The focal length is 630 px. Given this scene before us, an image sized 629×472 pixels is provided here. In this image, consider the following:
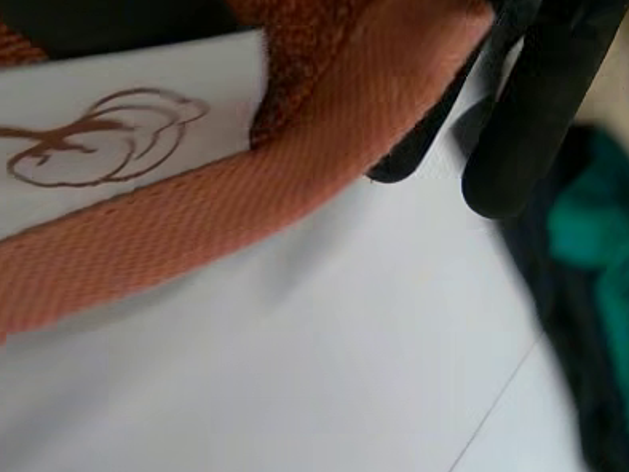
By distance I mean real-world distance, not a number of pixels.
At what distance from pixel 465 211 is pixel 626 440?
117 mm

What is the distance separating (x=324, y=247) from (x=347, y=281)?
14 millimetres

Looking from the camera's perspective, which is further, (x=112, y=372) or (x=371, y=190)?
(x=371, y=190)

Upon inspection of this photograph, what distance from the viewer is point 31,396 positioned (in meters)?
0.141

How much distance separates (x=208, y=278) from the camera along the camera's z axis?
17.7 centimetres

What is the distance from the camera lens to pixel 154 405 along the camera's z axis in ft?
0.524

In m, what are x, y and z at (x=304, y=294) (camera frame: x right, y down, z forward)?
(-0.003, 0.018, 0.200)

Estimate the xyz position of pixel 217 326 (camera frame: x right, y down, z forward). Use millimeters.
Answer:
(-27, 25, 177)

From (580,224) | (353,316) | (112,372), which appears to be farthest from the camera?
(580,224)

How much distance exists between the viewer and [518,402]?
26.6 centimetres

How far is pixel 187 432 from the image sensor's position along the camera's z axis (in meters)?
0.165

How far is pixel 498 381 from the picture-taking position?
10.25 inches

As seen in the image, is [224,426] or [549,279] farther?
[549,279]

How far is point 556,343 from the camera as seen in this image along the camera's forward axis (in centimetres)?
28.3

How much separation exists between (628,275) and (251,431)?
0.165m

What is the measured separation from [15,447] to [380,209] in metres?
0.141

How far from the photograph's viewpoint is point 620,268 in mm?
253

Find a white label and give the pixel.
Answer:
(58, 149)
